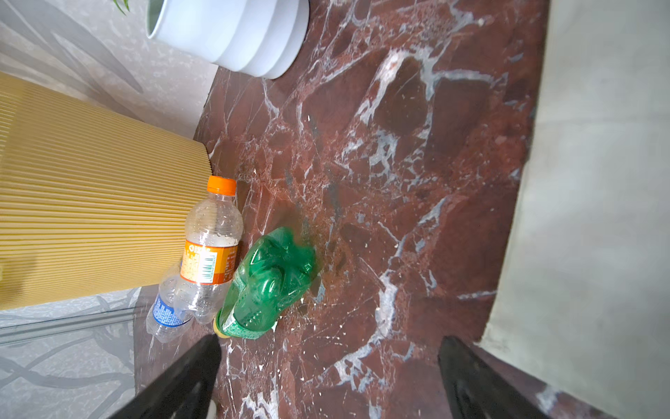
From where this photo was taken, how far away is the green bottle at (268, 279) in cm?
About 16.9 cm
is the green bottle at (268, 279) on the gripper's right side
Nope
